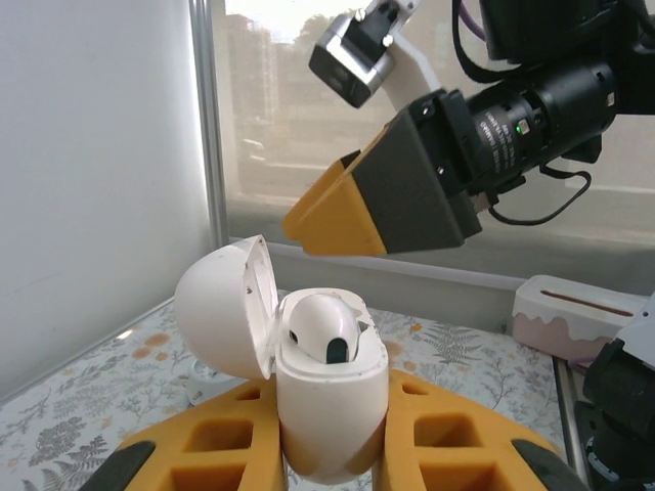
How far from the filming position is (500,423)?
64mm

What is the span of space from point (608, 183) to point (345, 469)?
0.808m

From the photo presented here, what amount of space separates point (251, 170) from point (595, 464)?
31.98 inches

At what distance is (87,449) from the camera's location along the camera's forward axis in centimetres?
48.2

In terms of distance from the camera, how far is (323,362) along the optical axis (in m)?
0.066

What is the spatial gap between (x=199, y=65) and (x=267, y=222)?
37.3 centimetres

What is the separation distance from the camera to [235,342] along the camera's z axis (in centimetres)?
6.8

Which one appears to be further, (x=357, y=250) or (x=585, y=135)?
(x=585, y=135)

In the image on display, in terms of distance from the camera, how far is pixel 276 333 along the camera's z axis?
0.078 meters

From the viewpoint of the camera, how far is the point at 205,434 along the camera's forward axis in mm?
67

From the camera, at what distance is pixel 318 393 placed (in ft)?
0.207

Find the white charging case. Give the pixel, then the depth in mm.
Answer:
(330, 410), 64 mm

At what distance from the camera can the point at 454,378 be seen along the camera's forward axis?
0.605 m

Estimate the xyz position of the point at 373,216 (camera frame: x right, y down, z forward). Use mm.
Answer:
(20, -12, 165)

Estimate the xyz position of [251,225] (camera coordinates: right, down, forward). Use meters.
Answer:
(-0.179, -0.050, 1.005)

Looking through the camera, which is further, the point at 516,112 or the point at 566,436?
the point at 566,436

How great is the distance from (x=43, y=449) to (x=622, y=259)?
935 mm

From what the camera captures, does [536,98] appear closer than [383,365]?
No
